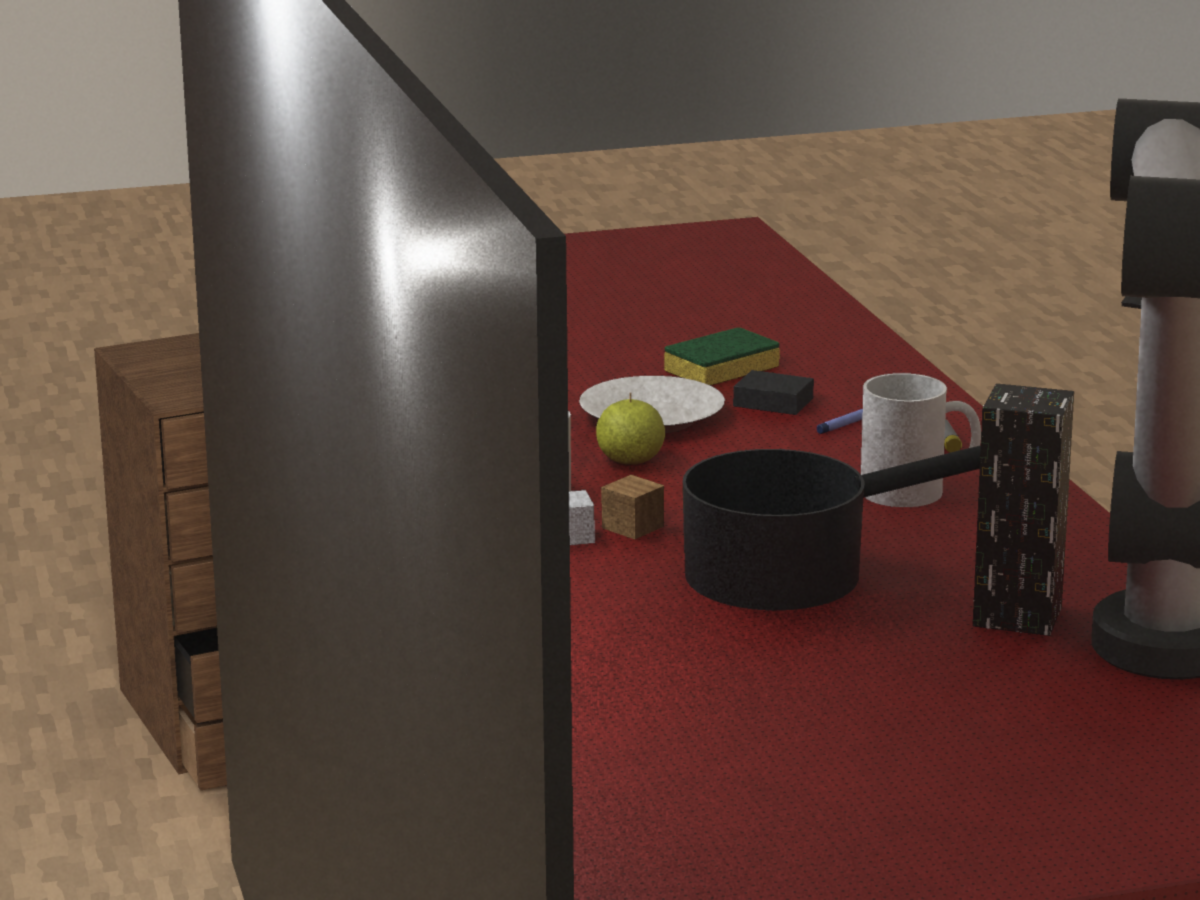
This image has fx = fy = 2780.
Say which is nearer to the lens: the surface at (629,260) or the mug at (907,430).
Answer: The mug at (907,430)
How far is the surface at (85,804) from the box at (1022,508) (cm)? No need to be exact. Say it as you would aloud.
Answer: Two hundred centimetres
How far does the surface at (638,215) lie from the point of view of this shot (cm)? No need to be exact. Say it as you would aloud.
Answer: Six hundred eighty-seven centimetres
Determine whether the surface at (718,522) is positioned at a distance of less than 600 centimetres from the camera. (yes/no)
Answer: Yes
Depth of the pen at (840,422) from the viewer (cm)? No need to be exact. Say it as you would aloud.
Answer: Three hundred centimetres
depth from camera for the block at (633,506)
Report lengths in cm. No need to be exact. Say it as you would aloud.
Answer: Two hundred seventy-one centimetres
